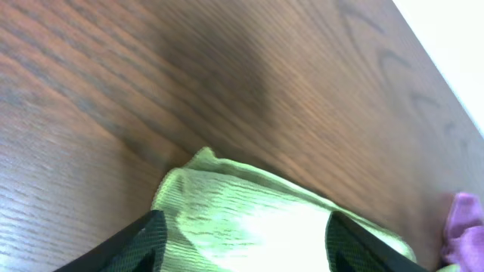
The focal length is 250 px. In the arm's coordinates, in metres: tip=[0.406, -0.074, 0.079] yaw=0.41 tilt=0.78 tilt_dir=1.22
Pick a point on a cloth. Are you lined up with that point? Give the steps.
Cloth: pixel (247, 220)
Going straight down, the gripper lands at: (170, 194)
Offset right in the picture ≈ 0.060 m
Offset up in the picture ≈ -0.025 m
Picture right, in the arm's axes = (cos(yaw), sin(yaw)) = (cos(0.41), sin(0.41)) = (0.917, 0.399)
Picture up, in the arm's axes = (-sin(yaw), cos(yaw)) = (-0.399, 0.917)
Move = offset right · picture right + offset up · picture up = 0.060 · (0.917, 0.399) + (-0.025) · (-0.399, 0.917) = (0.065, 0.001) m
Target = tip + move = (0.406, -0.074) + (0.065, 0.001) = (0.471, -0.073) m
Length of the move = √(0.065² + 0.001²) = 0.065 m
Lined up (within 0.02 m)? 0.065 ≥ 0.02, so no
